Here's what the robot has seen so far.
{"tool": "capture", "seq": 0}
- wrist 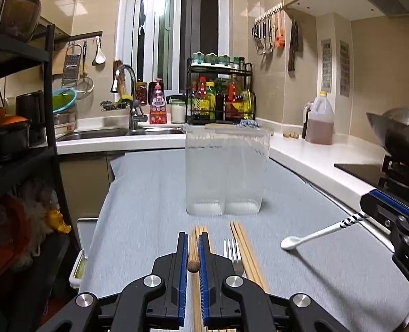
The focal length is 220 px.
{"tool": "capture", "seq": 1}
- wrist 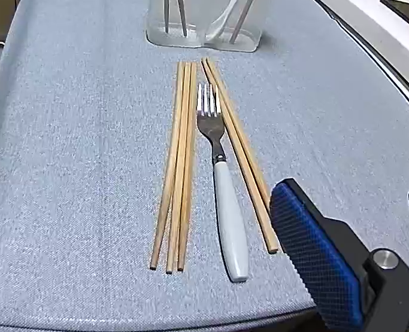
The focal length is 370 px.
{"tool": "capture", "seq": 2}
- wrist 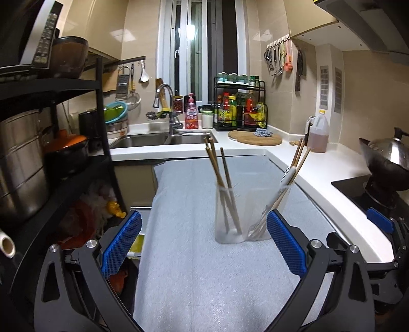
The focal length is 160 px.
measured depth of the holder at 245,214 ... 0.295 m
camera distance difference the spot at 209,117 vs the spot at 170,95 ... 0.173 m
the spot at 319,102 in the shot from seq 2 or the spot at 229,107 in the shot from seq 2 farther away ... The spot at 229,107 in the shot from seq 2
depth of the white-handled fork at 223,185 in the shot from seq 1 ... 0.274 m
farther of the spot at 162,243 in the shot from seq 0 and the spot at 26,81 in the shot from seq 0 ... The spot at 26,81 in the shot from seq 0
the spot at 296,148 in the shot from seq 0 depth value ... 0.763 m
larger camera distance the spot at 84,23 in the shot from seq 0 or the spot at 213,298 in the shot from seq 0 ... The spot at 84,23 in the shot from seq 0
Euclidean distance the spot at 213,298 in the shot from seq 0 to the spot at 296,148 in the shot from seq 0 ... 0.780 m
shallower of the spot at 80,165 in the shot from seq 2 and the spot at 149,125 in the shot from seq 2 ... The spot at 80,165 in the shot from seq 2
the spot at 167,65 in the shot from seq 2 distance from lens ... 1.140 m
